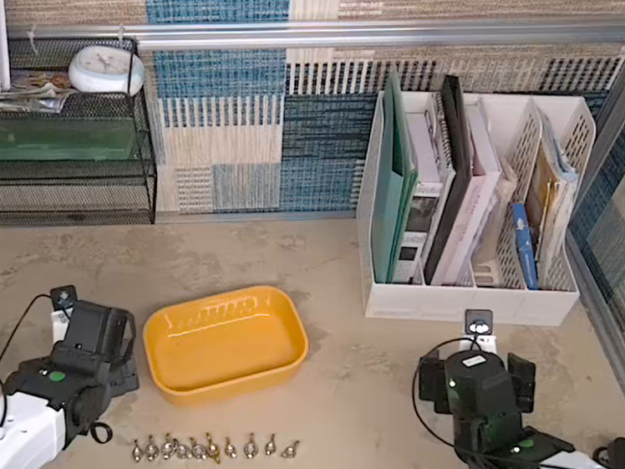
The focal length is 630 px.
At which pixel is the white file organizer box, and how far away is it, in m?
(468, 202), 0.881 m
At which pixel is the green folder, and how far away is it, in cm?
(397, 182), 84.9 cm
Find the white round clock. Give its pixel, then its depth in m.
(92, 67), 0.913 m
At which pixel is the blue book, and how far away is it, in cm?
(525, 239), 96.8 cm
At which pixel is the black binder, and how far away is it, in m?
(450, 87), 0.970 m
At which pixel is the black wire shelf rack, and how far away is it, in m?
(2, 152), 0.939 m
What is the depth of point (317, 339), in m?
1.06
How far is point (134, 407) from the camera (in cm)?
98.2
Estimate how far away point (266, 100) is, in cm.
108.4
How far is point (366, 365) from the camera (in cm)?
102.6
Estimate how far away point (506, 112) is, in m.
1.04
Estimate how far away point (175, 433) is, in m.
0.94
